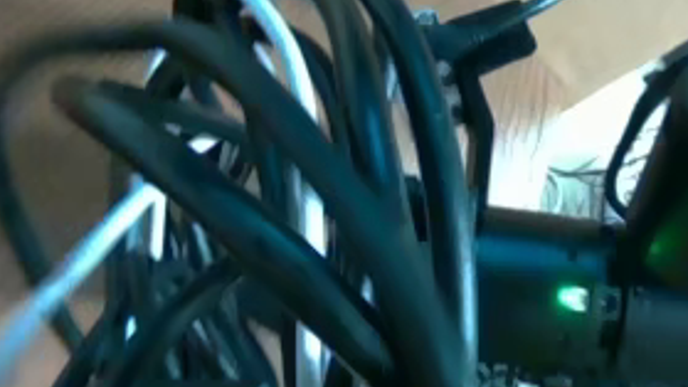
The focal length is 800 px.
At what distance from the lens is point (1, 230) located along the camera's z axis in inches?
14.64

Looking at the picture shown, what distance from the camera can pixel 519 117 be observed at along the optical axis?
0.76 metres

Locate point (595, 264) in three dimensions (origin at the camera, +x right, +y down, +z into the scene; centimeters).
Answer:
(7.7, 2.2, 23.8)

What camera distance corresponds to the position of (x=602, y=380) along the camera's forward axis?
0.24 m

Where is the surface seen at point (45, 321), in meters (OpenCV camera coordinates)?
(-0.125, 0.054, 0.368)

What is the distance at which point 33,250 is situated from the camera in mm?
378

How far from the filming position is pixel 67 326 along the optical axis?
374 mm

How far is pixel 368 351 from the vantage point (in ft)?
0.27

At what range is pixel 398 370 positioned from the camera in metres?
0.08

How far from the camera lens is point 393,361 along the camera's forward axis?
8.1 centimetres

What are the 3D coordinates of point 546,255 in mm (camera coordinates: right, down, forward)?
(62, 19, 242)

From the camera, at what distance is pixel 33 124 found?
0.41 m
